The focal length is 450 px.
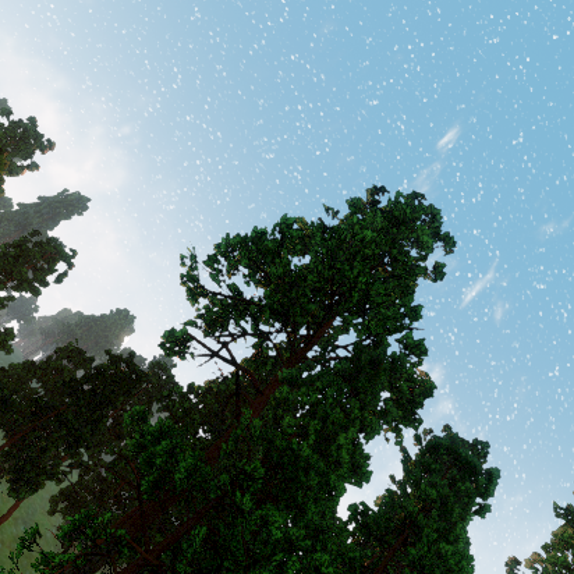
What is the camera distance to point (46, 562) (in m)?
18.3

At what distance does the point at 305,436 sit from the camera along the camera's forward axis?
740 inches

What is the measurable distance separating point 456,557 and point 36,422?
32533 millimetres

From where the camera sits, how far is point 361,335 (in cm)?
2568

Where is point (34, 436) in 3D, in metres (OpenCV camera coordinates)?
(-20.68, 12.60, 37.10)

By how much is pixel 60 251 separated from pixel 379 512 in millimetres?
47507

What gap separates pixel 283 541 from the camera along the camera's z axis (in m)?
16.2

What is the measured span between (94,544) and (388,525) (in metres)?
13.8

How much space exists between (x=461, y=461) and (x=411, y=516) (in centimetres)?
519

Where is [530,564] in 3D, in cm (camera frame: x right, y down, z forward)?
(2675, 3044, 4311)

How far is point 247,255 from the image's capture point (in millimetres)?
27227

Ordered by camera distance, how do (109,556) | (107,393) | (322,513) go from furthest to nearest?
(107,393)
(322,513)
(109,556)

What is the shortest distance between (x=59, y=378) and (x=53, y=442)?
15745 mm

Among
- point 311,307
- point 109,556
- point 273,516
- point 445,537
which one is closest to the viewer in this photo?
point 273,516

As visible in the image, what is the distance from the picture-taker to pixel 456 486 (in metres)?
21.8

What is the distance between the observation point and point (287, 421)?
17298 mm

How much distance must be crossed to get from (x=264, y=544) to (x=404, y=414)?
54.8ft

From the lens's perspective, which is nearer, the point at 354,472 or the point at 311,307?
the point at 354,472

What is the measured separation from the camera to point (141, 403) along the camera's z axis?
51.2 meters

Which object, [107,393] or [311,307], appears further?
[107,393]

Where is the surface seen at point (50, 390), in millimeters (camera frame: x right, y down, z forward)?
(-25011, 11463, 48704)

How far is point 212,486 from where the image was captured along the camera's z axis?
18.7m

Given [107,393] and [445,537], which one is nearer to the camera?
[445,537]
